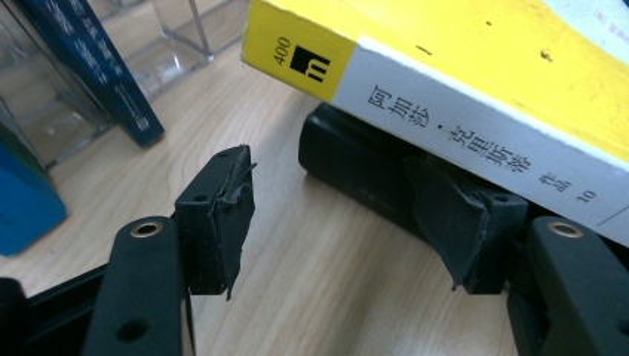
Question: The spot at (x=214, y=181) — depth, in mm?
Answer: 83 millimetres.

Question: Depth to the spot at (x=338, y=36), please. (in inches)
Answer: 2.6 inches.

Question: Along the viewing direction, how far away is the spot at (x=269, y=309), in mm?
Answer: 132 millimetres.

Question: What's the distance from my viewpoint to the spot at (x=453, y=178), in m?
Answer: 0.086 metres.

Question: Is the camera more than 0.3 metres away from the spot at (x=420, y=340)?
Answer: No.

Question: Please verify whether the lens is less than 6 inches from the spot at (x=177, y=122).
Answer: No.

